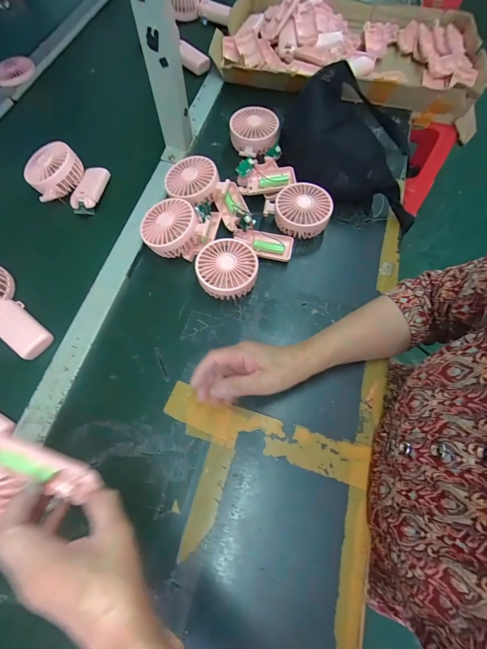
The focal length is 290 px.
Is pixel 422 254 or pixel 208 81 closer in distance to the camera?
pixel 208 81

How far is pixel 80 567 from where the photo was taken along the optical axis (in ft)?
0.697

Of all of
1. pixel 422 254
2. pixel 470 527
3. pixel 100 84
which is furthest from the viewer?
pixel 422 254

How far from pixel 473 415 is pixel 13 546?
356mm

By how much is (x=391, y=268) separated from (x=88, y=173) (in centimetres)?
53.6

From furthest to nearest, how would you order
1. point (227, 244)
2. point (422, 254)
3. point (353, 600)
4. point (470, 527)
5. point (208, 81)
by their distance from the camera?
point (422, 254)
point (208, 81)
point (227, 244)
point (353, 600)
point (470, 527)

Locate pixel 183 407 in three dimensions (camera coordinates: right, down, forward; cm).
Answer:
(-7.7, 10.7, 38.0)

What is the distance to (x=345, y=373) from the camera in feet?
1.277

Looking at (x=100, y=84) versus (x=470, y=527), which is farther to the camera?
(x=100, y=84)

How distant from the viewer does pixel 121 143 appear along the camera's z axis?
50.0 cm

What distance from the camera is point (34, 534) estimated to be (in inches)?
8.42

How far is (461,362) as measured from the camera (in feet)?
0.847

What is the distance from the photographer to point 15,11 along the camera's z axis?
0.802 m

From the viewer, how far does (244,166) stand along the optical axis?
0.482 m

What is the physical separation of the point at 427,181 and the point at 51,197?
1442 millimetres

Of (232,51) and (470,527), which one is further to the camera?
(232,51)

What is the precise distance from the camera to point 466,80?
0.625 m

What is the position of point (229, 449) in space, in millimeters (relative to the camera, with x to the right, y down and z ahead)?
(-17, 153, 359)

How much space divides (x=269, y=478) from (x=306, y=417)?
0.085 metres

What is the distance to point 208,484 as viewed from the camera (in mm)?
345

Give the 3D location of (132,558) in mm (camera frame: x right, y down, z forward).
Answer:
(-86, 181, 227)

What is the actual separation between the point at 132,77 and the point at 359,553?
27.95 inches

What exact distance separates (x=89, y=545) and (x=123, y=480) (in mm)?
125
